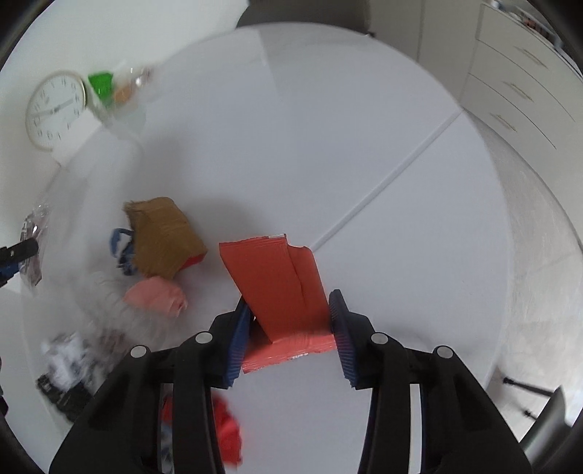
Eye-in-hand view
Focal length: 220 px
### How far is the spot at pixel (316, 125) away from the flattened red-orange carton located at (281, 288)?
7.7 inches

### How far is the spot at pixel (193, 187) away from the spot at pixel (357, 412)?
10.4 inches

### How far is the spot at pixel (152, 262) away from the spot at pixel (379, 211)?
7.5 inches

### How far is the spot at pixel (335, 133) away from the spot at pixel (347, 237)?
4.6 inches

